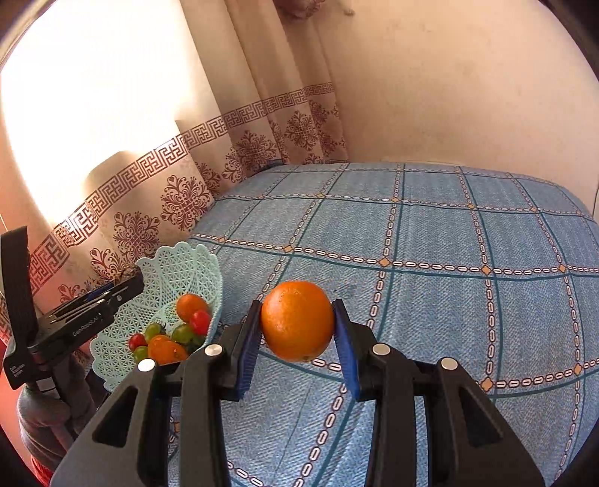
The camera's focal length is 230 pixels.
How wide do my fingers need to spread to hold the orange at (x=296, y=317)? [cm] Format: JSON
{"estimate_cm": 3.5}
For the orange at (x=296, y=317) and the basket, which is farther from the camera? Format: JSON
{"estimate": "basket"}
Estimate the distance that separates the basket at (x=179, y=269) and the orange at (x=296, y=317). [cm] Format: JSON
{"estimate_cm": 25.9}
